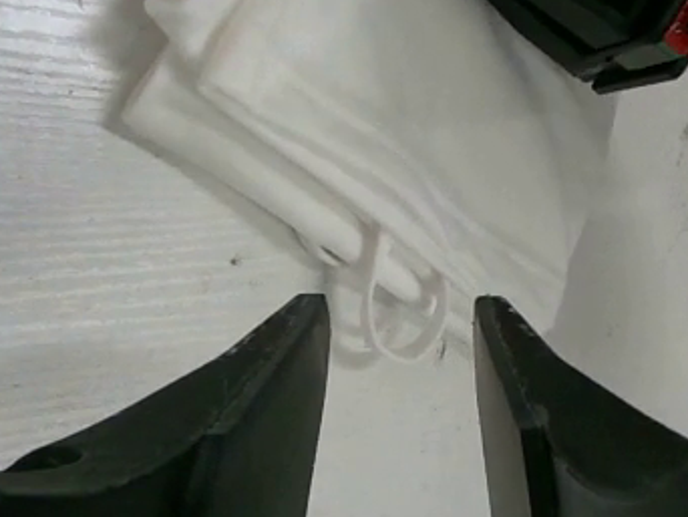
Of point (119, 278) and point (328, 292), the one sitting further away is point (328, 292).
Relative to the camera, point (365, 371) sits at a depth of 23.9 cm.
Going straight from point (274, 228) to point (119, 278) covers 4.5 cm.
In camera coordinates, point (274, 228) has a depth of 21.3 cm.
Along the optical axis, point (636, 230) is offset behind point (155, 107) by 16.2 cm.
The distance between the lens and point (320, 324) is 15.0 cm.
Measured in 3D, the distance from point (320, 324) to point (155, 107) is 7.0 cm.
